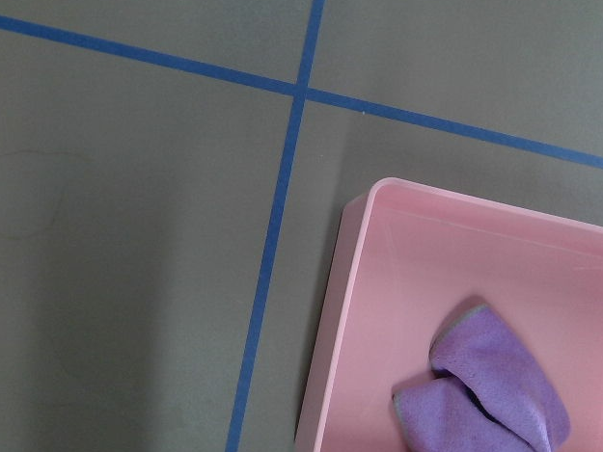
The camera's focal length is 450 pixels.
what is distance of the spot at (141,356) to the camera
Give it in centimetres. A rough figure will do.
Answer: Depth: 36 cm.
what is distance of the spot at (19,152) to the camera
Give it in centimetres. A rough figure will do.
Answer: Depth: 34 cm.
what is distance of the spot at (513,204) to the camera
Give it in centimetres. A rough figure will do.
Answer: Depth: 41 cm.
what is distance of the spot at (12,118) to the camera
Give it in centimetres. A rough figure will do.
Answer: Depth: 34 cm.
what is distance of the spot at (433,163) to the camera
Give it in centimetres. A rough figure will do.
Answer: Depth: 39 cm.
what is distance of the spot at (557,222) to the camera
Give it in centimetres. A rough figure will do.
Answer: Depth: 30 cm.
